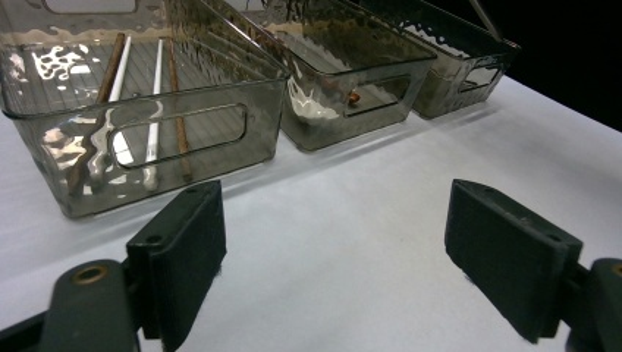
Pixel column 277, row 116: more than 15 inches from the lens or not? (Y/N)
N.
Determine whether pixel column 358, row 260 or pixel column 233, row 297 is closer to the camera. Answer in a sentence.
Comparing how far pixel column 358, row 260 and pixel column 233, row 297 are from the camera, the nearer is pixel column 233, row 297.
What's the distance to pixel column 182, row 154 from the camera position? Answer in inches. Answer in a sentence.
Pixel column 182, row 154 has a depth from the camera of 8.2 inches.
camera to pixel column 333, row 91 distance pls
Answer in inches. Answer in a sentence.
The estimated depth of pixel column 333, row 91 from the camera is 9.8 inches.
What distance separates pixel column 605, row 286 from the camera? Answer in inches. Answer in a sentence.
Along the camera's viewing axis, pixel column 605, row 286 is 2.3 inches out.
